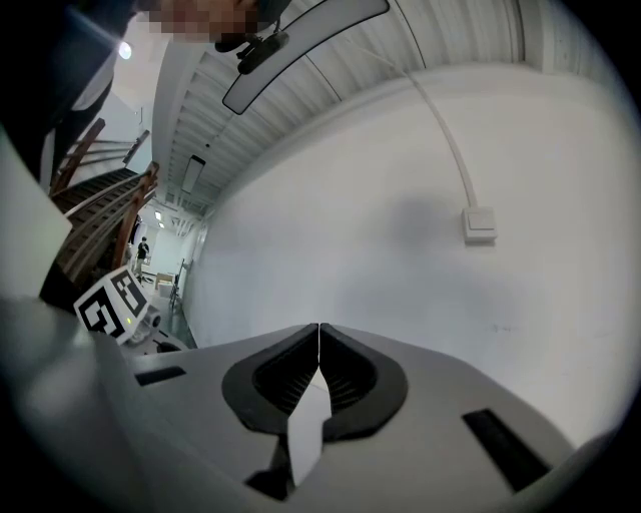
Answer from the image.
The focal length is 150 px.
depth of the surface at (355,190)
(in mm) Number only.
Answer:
587
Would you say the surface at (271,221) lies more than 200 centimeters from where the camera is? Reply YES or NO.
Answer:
NO
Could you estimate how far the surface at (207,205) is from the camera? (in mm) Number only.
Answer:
3085
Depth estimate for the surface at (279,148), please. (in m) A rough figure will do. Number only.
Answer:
1.28
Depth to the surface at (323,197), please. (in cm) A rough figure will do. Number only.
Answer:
69
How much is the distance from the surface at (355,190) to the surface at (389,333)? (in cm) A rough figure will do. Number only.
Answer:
53
